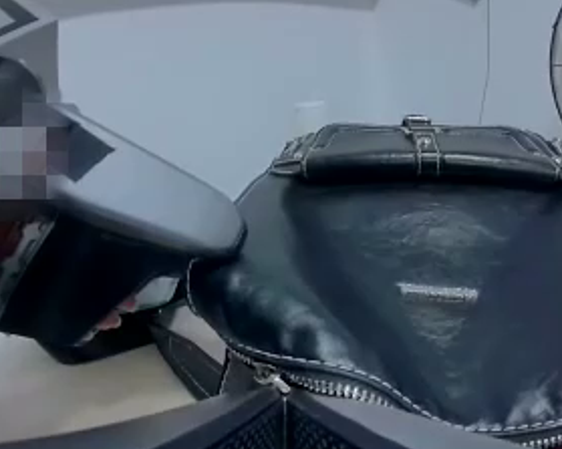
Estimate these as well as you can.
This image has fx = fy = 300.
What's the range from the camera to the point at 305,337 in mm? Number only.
102
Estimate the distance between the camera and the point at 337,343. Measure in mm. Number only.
94
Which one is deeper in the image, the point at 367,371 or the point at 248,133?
point at 248,133
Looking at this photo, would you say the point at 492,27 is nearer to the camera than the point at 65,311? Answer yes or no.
no
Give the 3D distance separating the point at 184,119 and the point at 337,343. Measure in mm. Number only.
1019
